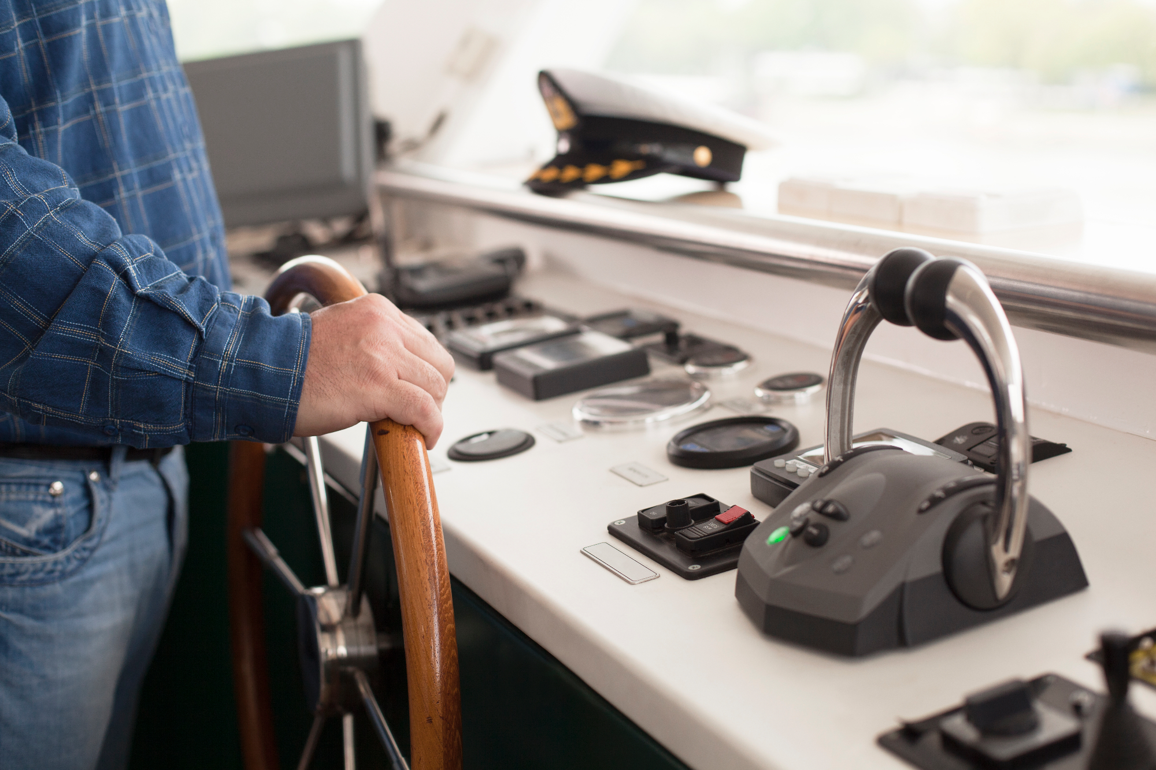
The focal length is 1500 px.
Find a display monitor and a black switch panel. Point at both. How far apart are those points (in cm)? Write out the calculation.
Display monitor: pixel (286, 131), depth ≈ 219.5 cm
Black switch panel: pixel (690, 536), depth ≈ 107.0 cm
Difference across the image ≈ 69.9 cm
Depth difference = 219.5 - 107.0 = 112.5 cm
Distance = √(difference across the image² + depth difference²) = √(69.9² + 112.5²) = 132.4 cm
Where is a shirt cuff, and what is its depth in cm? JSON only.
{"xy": [248, 372], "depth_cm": 109.6}
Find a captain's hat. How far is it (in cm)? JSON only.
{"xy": [637, 133], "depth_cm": 184.7}
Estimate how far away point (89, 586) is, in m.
1.343
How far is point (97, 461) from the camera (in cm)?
136.2
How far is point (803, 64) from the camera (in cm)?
262.4
